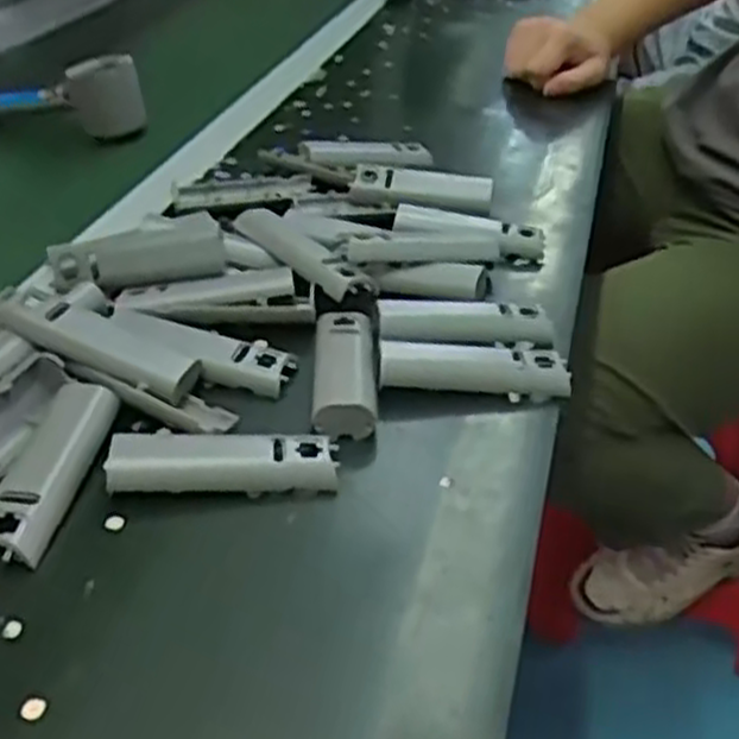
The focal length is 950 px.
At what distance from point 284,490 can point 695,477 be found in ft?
2.38

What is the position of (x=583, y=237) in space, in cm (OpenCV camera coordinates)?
(15.0, -9.3, 65.3)

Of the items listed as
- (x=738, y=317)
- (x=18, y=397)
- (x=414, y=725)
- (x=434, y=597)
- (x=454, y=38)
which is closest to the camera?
(x=414, y=725)

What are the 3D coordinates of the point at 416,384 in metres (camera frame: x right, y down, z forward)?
(0.025, 0.008, 0.508)

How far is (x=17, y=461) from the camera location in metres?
0.44

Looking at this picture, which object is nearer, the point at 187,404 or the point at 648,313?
the point at 187,404

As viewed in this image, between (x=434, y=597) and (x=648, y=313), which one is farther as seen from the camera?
(x=648, y=313)

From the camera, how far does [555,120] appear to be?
3.116 feet

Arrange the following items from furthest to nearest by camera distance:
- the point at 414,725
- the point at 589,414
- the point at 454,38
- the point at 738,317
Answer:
the point at 454,38
the point at 738,317
the point at 589,414
the point at 414,725

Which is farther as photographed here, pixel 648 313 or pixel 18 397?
pixel 648 313

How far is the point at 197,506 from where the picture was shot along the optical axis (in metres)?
0.44

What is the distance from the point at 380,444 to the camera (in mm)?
490

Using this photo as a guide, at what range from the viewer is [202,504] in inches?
17.29

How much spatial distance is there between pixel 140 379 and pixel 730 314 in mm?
677

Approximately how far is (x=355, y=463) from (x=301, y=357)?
0.09m

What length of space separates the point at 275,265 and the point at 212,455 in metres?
0.18

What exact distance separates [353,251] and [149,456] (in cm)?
21.1

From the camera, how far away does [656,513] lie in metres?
1.04

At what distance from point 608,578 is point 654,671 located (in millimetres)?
251

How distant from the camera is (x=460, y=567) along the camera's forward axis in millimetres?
403

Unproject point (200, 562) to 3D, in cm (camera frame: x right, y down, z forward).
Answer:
(-7.3, 8.3, 41.4)

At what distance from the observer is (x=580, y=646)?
1.37 m

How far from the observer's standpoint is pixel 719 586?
1253 millimetres
